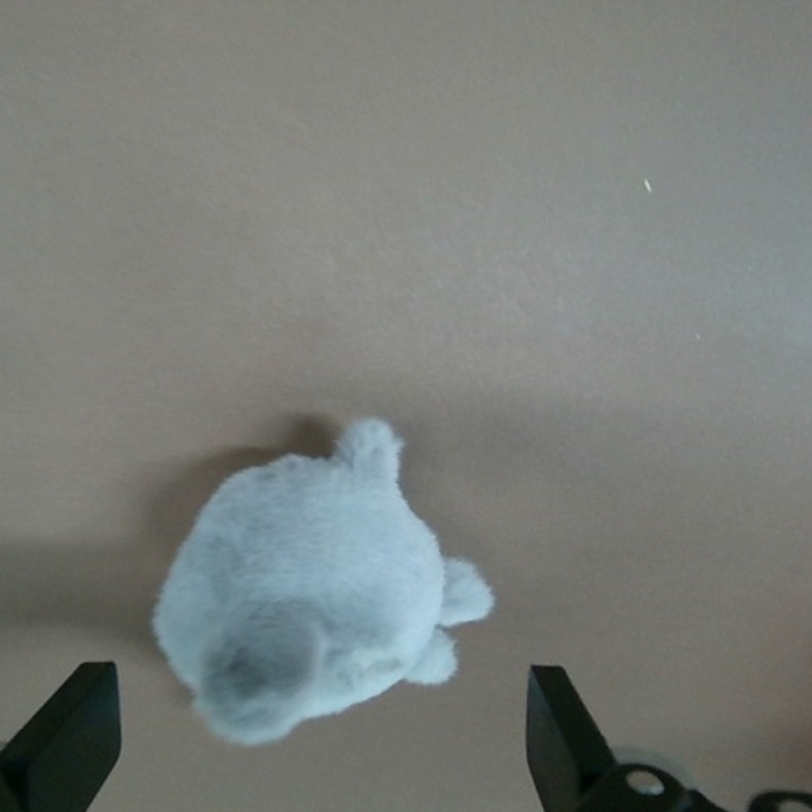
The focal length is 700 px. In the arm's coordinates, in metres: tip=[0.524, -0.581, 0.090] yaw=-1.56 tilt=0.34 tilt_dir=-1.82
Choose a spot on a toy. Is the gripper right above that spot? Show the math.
Toy: pixel (307, 598)
Where the gripper would land: (300, 662)
Gap right in the picture ≈ 0.005 m
Gap up in the picture ≈ 0.014 m
Picture right, in the arm's axes = (cos(yaw), sin(yaw)) = (cos(-1.56), sin(-1.56)) = (0.011, -1.000)
Picture up, in the arm's axes = (-sin(yaw), cos(yaw)) = (1.000, 0.011)
Move = gap right * picture right + gap up * picture up = 0.005 * (0.011, -1.000) + 0.014 * (1.000, 0.011) = (0.014, -0.005) m
New position = tip + move = (0.524, -0.581) + (0.014, -0.005) = (0.538, -0.586) m
Distance to move = sqrt(0.014^2 + (-0.005)^2) = 0.015 m
Lined up (within 0.02 m)? 0.015 < 0.02, so yes
